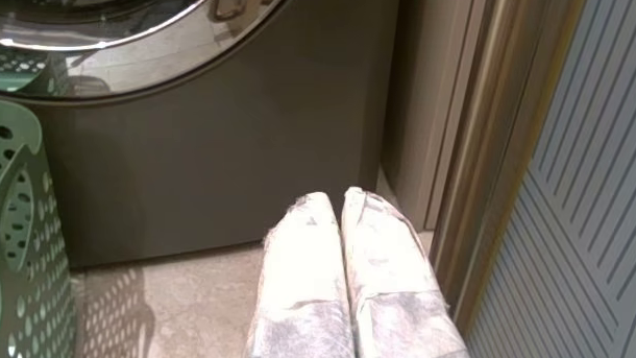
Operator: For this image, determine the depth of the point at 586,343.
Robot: About 0.410 m.
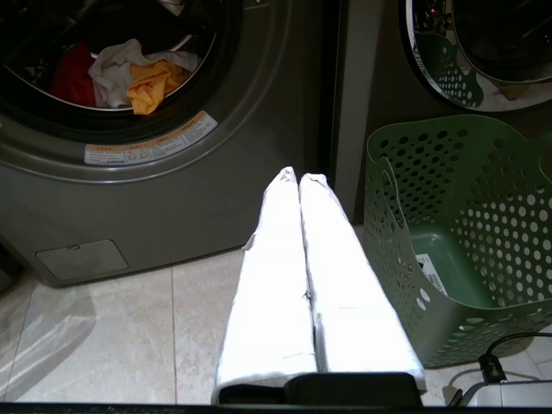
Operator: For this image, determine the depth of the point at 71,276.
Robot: About 0.814 m.
